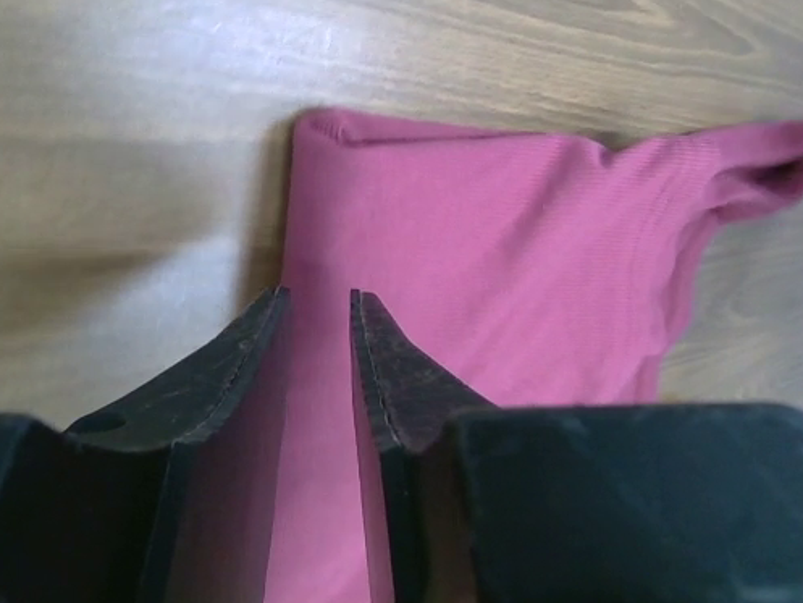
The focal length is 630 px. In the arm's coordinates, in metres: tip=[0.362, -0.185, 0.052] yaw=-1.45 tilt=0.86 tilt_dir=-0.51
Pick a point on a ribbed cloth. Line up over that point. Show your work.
Ribbed cloth: pixel (530, 256)
Where the gripper would land: (248, 264)
Error right in the picture ≈ 0.103 m
Error up in the picture ≈ -0.012 m
Picture right, in the arm's axes = (cos(yaw), sin(yaw)) = (cos(-1.45), sin(-1.45)) = (0.121, -0.993)
Picture up, in the arm's axes = (-sin(yaw), cos(yaw)) = (0.993, 0.121)
Move = error right × picture right + error up × picture up = 0.103 × (0.121, -0.993) + (-0.012) × (0.993, 0.121) = (0.001, -0.104) m
New position = tip + move = (0.362, -0.185) + (0.001, -0.104) = (0.363, -0.289) m
Length of the move = √(0.001² + (-0.104)²) = 0.104 m
Lined up to begin with (within 0.02 m)? 0.104 ≥ 0.02, so no
